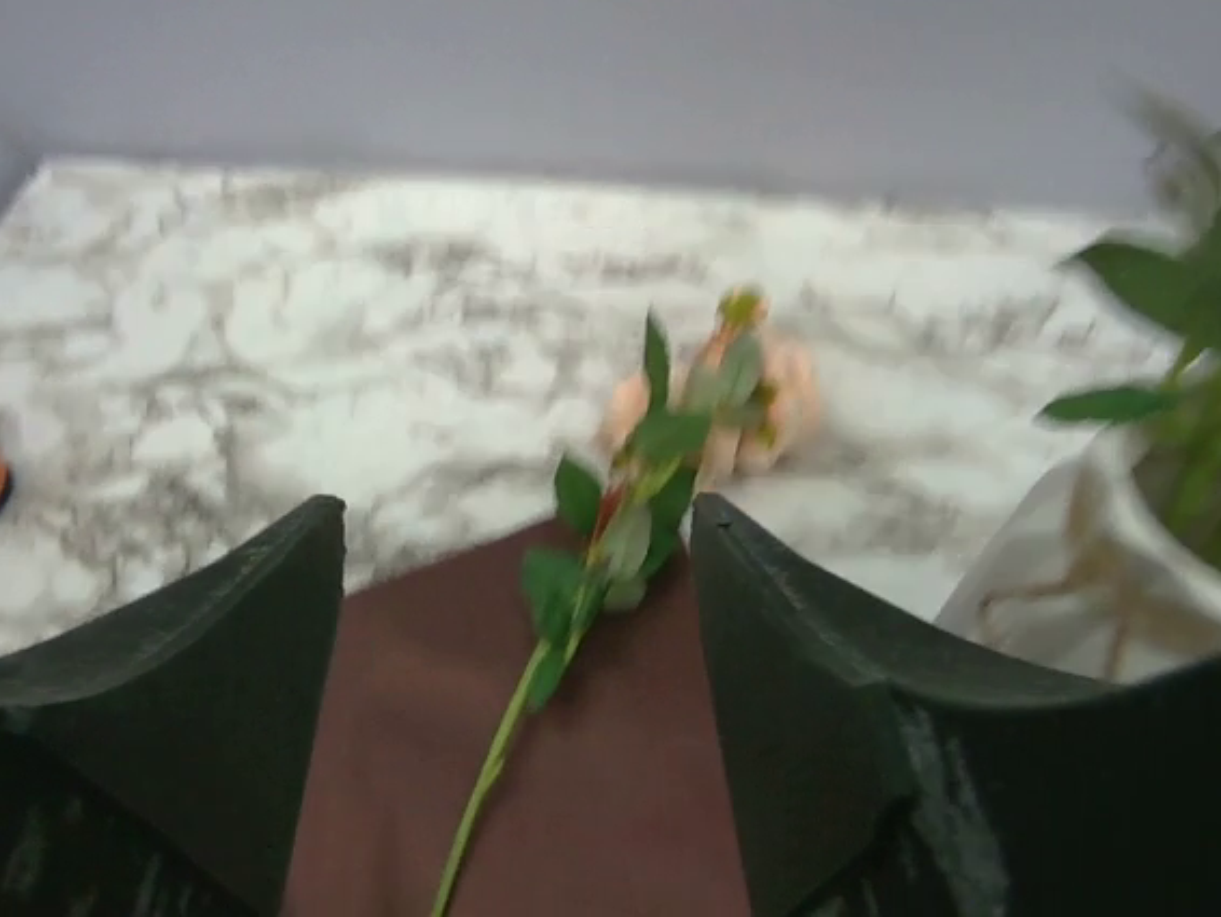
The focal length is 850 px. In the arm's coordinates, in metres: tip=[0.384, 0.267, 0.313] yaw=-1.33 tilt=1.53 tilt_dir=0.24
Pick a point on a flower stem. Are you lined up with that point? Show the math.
Flower stem: pixel (503, 738)
Where the gripper would land if lowered vertically: (632, 841)
Offset right in the picture ≈ -0.057 m
Offset up in the picture ≈ 0.043 m
Picture right, in the arm's axes = (cos(yaw), sin(yaw)) = (cos(-1.33), sin(-1.33)) = (0.238, -0.971)
Picture up, in the arm's axes = (-sin(yaw), cos(yaw)) = (0.971, 0.238)
Move = offset right · picture right + offset up · picture up = -0.057 · (0.238, -0.971) + 0.043 · (0.971, 0.238) = (0.028, 0.066) m
New position = tip + move = (0.384, 0.267) + (0.028, 0.066) = (0.412, 0.333) m
Distance to move = √(0.028² + 0.066²) = 0.072 m
Lined up (within 0.02 m)? 0.072 ≥ 0.02, so no
